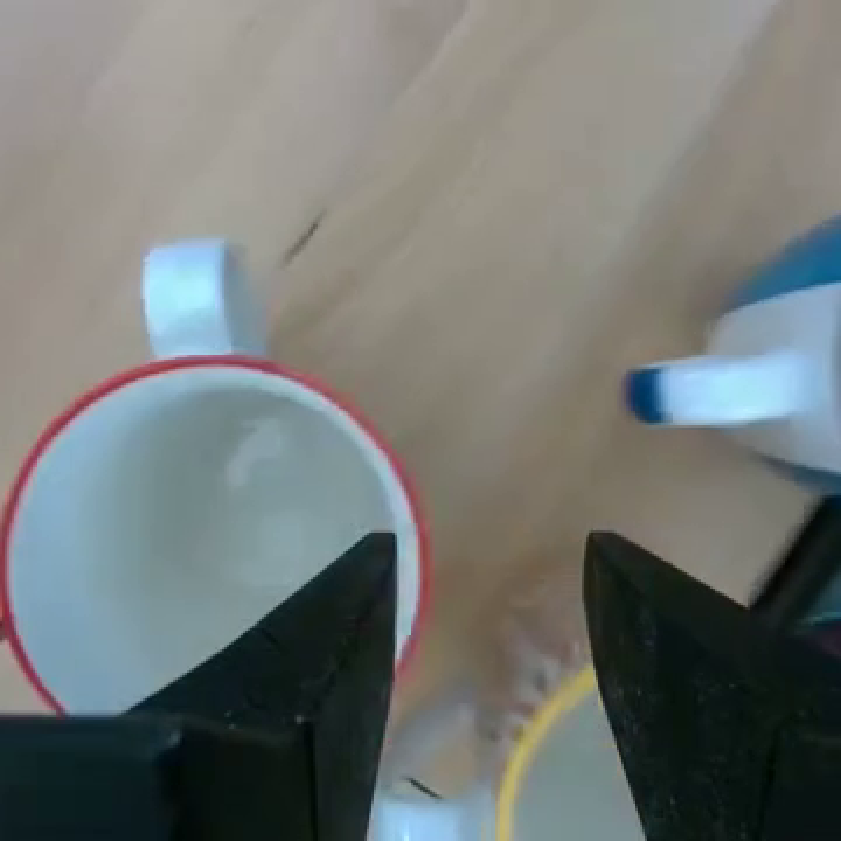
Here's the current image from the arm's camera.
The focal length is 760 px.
<question>Suppose the left side of the image were blacked out. Would the white handle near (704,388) be hidden?
Options: yes | no</question>
<answer>no</answer>
<question>Of the red-rimmed white ceramic mug or the white handle, which one would someone be wrong to call the one on the left in this photo?
Options: the red-rimmed white ceramic mug | the white handle</question>
<answer>the white handle</answer>
<question>Pushing it away from the image centre, which direction does the red-rimmed white ceramic mug go: right or left?
Options: left | right</question>
<answer>left</answer>
